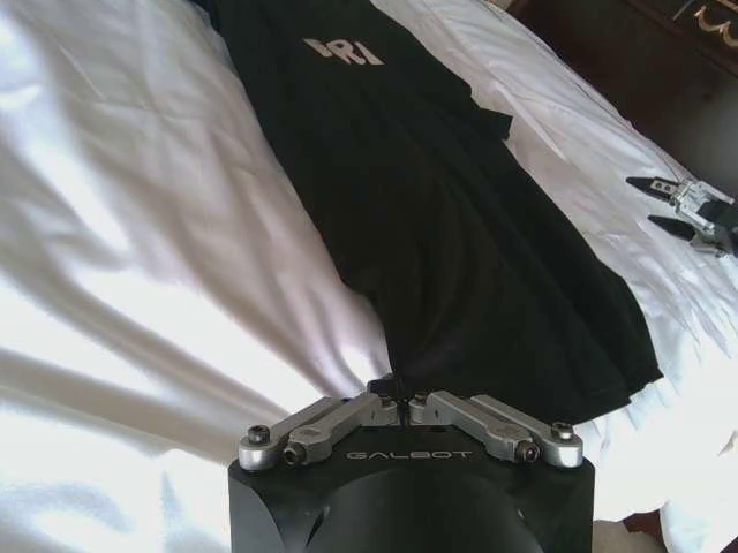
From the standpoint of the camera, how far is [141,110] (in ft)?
0.831

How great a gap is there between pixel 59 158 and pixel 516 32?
3.931 ft

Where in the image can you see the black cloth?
(461,230)

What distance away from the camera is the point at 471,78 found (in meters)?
0.915

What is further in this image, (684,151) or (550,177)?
(684,151)

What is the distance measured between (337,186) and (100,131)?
0.482 feet

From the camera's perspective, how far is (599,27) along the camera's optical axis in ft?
6.114

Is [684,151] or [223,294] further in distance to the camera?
[684,151]

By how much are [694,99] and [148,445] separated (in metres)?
2.022

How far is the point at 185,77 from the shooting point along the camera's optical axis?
0.974 ft

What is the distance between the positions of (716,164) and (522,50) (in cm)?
97.4

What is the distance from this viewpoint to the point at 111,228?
0.198 metres

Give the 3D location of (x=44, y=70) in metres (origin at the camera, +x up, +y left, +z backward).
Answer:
(0.109, 0.168, -0.231)

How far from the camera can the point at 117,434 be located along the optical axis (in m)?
0.157

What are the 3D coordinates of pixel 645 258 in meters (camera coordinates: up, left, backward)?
(0.036, -0.405, -0.667)

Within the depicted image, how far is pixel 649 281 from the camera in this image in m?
0.632

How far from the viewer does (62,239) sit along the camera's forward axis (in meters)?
0.186

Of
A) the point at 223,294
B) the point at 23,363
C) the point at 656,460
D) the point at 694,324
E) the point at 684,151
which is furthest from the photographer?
the point at 684,151
